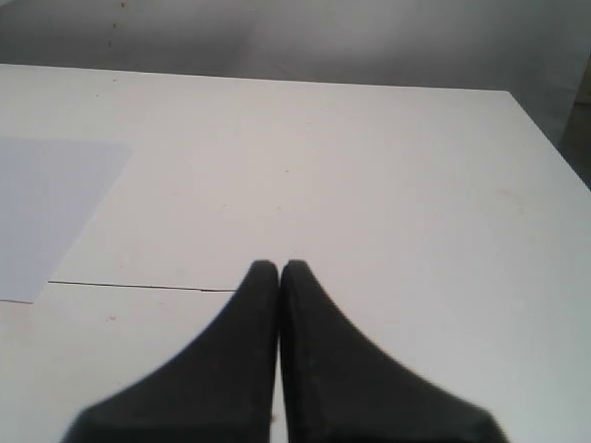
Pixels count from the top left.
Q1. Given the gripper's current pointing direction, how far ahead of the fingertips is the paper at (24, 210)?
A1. Around 283 mm to go.

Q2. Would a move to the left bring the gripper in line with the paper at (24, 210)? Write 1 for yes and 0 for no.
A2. 1

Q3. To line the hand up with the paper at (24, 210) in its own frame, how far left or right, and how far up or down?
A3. Go 206 mm to the left and 92 mm down.

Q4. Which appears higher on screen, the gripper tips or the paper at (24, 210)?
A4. In the image, the paper at (24, 210) appears higher than the gripper tips.

